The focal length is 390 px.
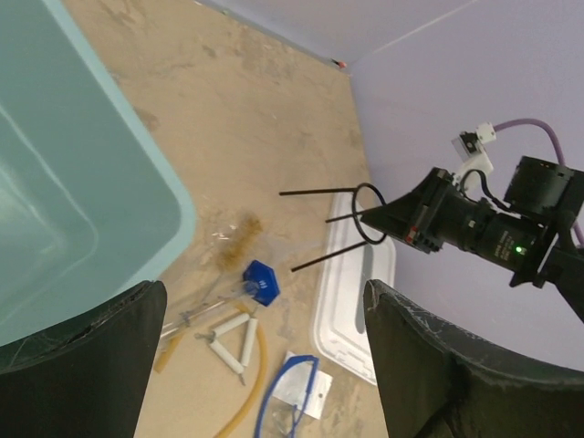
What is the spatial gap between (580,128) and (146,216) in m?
0.674

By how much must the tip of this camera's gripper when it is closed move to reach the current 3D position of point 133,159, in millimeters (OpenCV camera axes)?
(-91, -65, 103)

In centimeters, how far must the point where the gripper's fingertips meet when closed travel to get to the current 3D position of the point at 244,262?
34.9

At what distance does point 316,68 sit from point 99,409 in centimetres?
73.1

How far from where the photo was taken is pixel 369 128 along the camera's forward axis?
843 mm

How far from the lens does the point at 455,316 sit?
2.445 ft

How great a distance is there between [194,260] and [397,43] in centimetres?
63.2

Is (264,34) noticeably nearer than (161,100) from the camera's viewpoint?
No

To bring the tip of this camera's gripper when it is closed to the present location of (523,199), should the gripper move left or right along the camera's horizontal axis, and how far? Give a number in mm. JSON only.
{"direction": "right", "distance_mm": 251}

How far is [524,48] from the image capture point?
2.187 ft

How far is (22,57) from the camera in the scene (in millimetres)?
242

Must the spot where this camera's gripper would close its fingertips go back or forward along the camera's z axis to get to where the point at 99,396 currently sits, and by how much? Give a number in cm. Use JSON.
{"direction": "back", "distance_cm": 5.5}

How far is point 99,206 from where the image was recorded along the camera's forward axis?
295 mm

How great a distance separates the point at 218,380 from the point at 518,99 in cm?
65.2

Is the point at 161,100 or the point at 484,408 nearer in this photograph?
the point at 484,408

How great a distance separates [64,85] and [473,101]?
2.240ft

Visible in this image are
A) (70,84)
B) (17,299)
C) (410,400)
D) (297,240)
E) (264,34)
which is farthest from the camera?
(264,34)

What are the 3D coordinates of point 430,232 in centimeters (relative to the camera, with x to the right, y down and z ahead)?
(16.6, 1.6, 47.6)

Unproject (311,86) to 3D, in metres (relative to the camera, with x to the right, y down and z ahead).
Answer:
(0.035, -0.241, 0.715)

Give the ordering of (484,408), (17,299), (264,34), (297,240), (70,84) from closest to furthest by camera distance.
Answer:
(484,408), (70,84), (17,299), (297,240), (264,34)

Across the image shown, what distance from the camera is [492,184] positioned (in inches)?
27.66

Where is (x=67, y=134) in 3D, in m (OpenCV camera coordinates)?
(-0.155, -0.058, 0.266)

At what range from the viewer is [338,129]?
0.759 meters

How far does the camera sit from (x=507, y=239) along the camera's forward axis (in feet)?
1.391

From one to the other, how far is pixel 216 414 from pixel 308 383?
0.391 ft

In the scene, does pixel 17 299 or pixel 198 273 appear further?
pixel 198 273

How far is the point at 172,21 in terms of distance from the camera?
480mm
